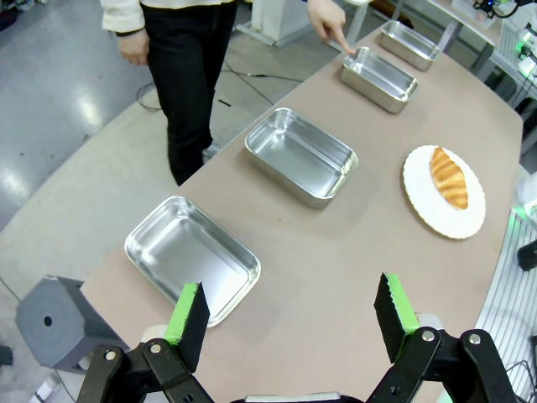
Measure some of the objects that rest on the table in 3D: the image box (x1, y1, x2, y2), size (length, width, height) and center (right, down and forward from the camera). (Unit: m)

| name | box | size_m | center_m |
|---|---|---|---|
| metal tray | [125, 196, 260, 327] | [0.187, 0.131, 0.049] | [-0.116, 0.091, 0.446] |
| metal tray | [245, 108, 358, 207] | [0.186, 0.140, 0.050] | [0.054, -0.078, 0.546] |

